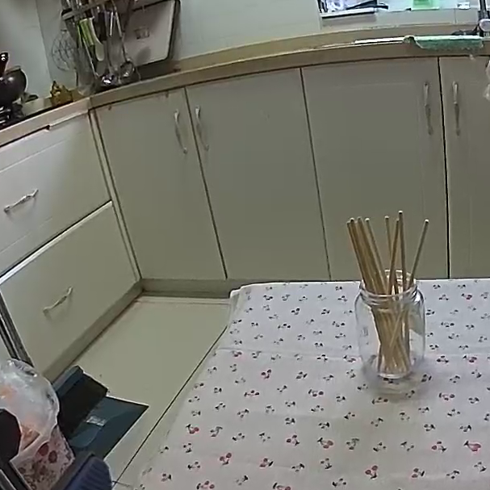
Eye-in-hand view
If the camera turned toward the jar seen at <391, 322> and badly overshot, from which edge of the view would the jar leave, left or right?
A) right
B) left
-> B
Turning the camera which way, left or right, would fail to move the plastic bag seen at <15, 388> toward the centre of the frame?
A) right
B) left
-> A
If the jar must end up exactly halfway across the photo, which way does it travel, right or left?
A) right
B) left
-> B
